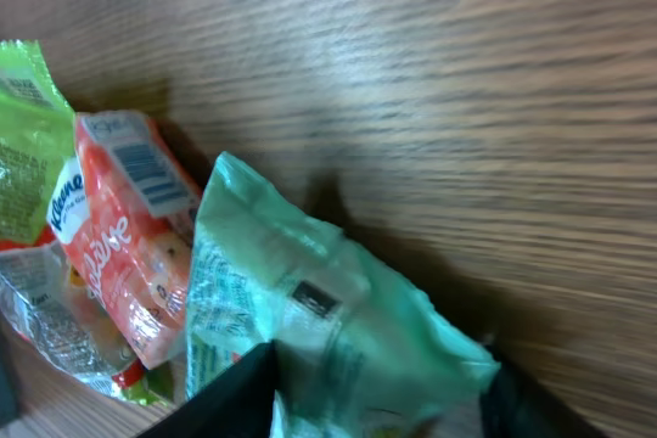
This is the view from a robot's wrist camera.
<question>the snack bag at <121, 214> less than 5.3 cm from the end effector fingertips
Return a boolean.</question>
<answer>false</answer>
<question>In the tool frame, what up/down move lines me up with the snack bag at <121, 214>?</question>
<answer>2.4 cm up</answer>
